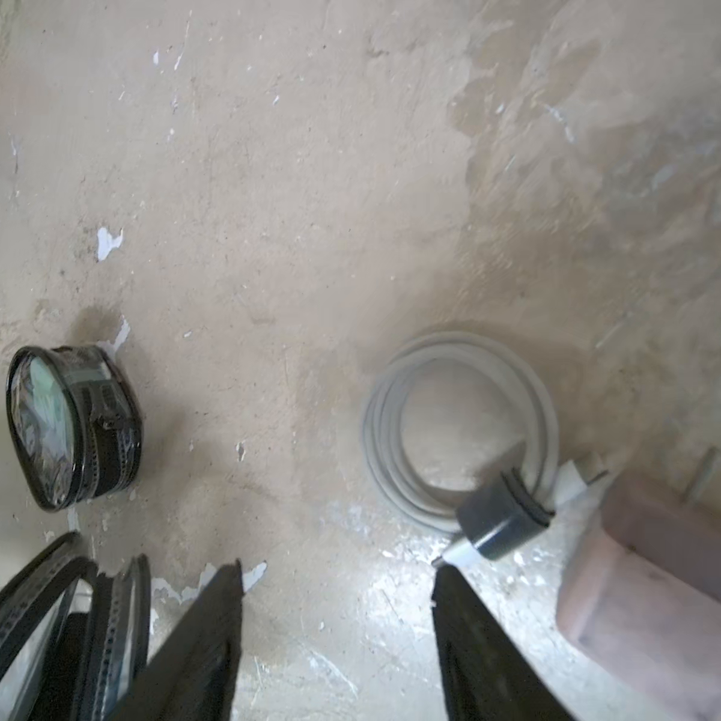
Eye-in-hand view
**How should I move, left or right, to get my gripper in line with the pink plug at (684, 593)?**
right

